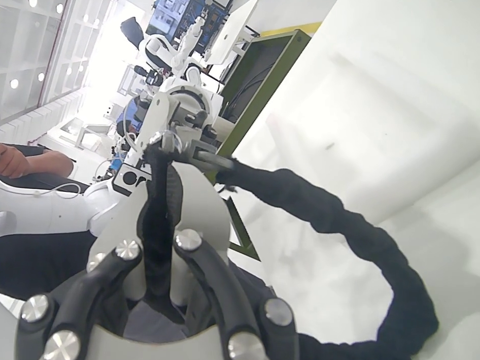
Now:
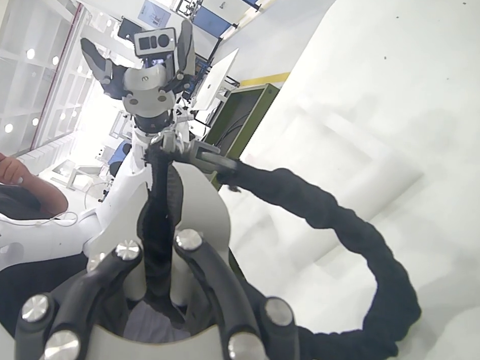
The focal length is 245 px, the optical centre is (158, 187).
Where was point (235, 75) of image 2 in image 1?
[256, 25]
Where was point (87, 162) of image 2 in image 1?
[95, 120]
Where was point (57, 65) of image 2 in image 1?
[62, 14]
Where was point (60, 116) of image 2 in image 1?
[66, 71]
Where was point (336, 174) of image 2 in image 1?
[382, 141]
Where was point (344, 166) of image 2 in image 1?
[394, 131]
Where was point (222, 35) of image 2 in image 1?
out of view
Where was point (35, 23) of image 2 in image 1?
out of view
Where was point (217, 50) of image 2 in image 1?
out of view
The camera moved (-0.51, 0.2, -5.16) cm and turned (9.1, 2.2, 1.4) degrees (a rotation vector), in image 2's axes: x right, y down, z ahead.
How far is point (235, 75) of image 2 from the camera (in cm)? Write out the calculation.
In image 1: (256, 25)
Lens distortion: too large to triangulate
Depth ≈ 387.7 cm
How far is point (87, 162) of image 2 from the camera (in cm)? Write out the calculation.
In image 1: (95, 120)
Lens distortion: small
Corrected for the turn = (95, 120) rotated by (-9.1, -2.2, -1.4) degrees = (86, 162)
Disparity in x = 86 − 87 = -1 px, too small to triangulate
Depth ≈ 611.1 cm
